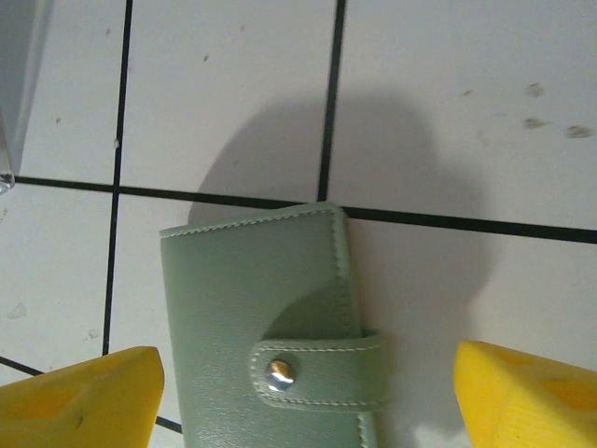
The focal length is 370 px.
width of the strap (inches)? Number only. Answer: 0.9
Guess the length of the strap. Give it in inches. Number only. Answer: 1.8
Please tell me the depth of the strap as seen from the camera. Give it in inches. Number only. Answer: 4.4
